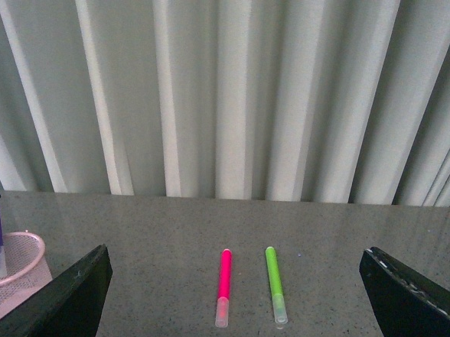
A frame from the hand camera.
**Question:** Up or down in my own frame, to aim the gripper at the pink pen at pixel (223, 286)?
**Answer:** down

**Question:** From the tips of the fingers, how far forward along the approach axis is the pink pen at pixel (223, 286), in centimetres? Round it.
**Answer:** approximately 22 cm

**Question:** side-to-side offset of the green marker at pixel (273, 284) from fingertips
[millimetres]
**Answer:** right by 87 mm

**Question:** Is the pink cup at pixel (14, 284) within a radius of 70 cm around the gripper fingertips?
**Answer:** yes

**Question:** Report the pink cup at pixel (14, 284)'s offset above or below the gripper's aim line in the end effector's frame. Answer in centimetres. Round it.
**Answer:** down by 17 cm

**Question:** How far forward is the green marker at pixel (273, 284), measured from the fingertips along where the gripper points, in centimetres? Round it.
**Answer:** approximately 22 cm

